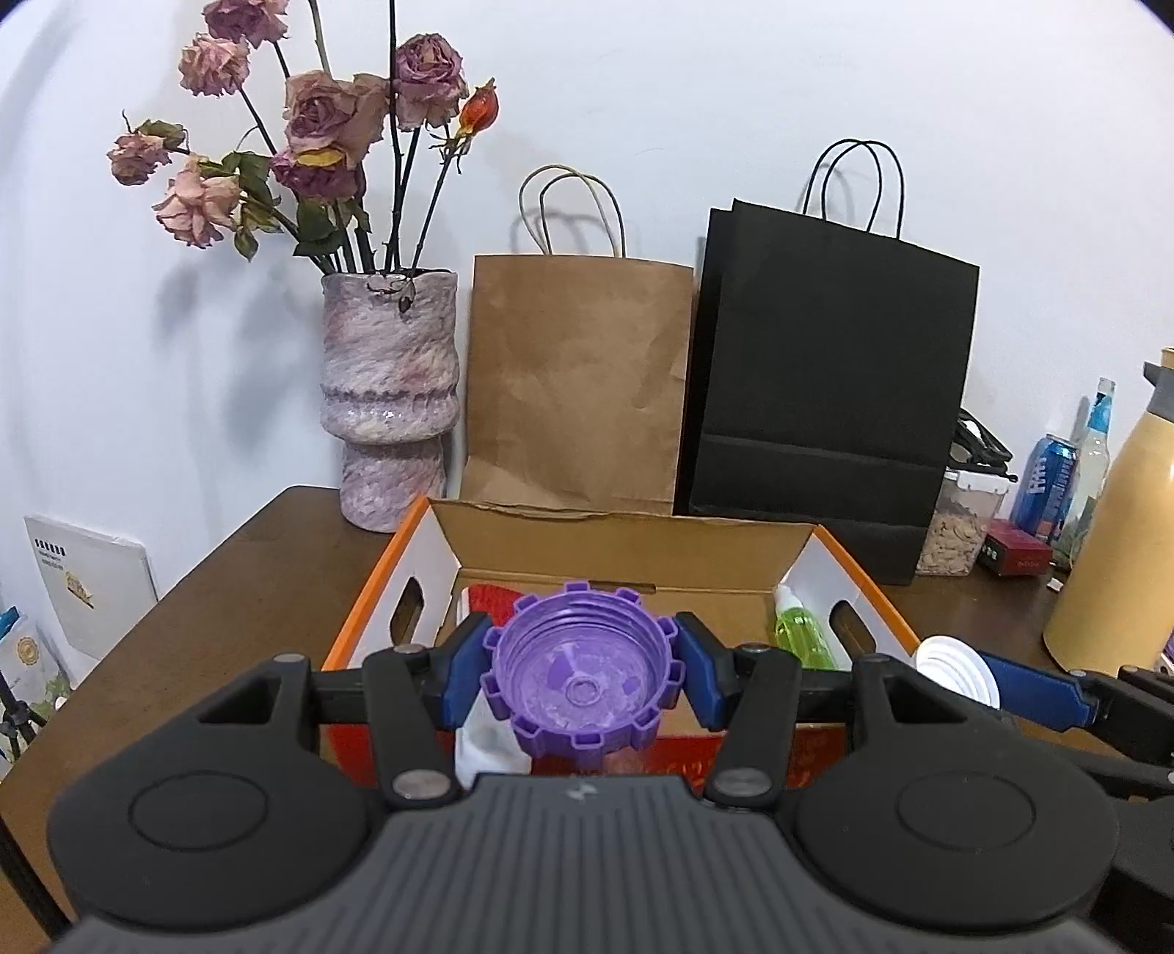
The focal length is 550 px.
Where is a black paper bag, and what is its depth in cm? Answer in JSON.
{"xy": [829, 349], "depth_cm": 42.9}
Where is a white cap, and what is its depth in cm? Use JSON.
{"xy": [943, 660], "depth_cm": 15.4}
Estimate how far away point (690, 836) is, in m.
0.050
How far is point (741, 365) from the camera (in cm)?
43.9
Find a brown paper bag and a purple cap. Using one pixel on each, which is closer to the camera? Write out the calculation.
Brown paper bag: pixel (577, 343), depth ≈ 48.6 cm
Purple cap: pixel (585, 671), depth ≈ 14.2 cm
Comparison: 14.2 < 48.6
Closer: purple cap
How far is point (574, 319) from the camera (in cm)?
48.2
